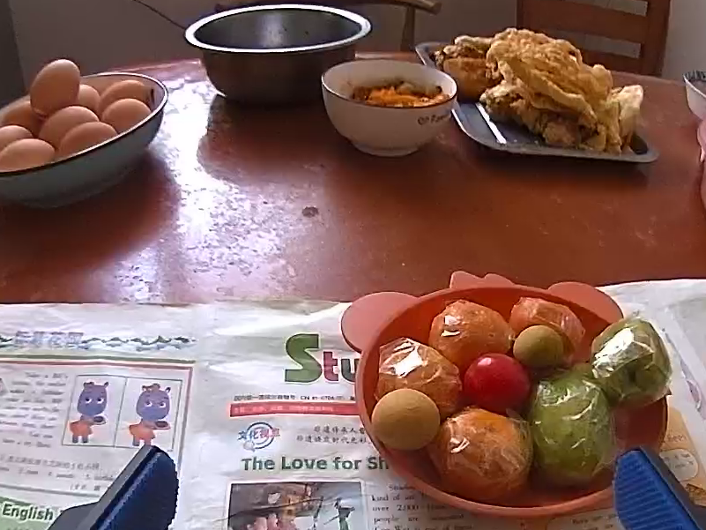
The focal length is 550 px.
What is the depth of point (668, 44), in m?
1.12
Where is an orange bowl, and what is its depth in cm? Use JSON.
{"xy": [375, 318], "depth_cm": 27.8}
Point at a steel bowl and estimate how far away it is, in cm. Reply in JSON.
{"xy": [268, 55], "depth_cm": 43.4}
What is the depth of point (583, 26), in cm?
107.4
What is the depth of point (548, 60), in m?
0.47
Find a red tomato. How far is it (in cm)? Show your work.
Pixel: (493, 382)
Endpoints: (462, 383), (530, 383)
Apparent size = 530 - 462 = 68 px
Actual size ≈ 3.2 cm
Depth = focal length × actual size / apparent size = 550 × 3.2 / 68 = 25.9 cm
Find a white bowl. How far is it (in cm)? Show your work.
Pixel: (385, 131)
Endpoints: (325, 107), (452, 107)
Apparent size = 452 - 325 = 127 px
Actual size ≈ 10.1 cm
Depth = focal length × actual size / apparent size = 550 × 10.1 / 127 = 43.7 cm
